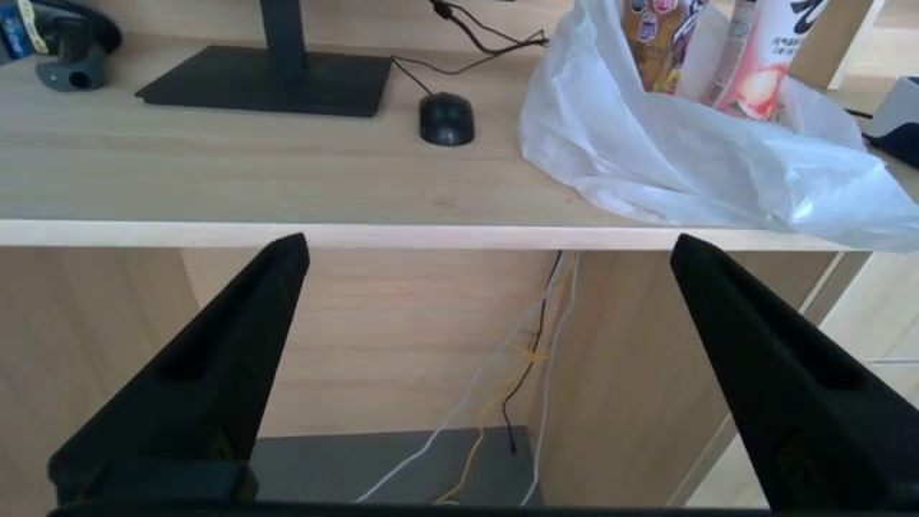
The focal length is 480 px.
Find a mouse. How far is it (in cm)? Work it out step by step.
Position in the image: (445, 108)
Opposite edges: (420, 119), (473, 119)
Span in pixels = 473 − 420 = 53 px
Actual span ≈ 4.8 cm
Distance = focal length × actual span / span in pixels = 480 × 4.8 / 53 = 43.5 cm
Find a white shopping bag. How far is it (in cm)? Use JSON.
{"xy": [675, 164], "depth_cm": 31.7}
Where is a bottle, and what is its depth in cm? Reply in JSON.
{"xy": [770, 22], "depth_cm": 38.6}
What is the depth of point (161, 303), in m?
0.790
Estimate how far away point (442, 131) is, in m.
0.420
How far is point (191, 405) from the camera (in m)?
0.075
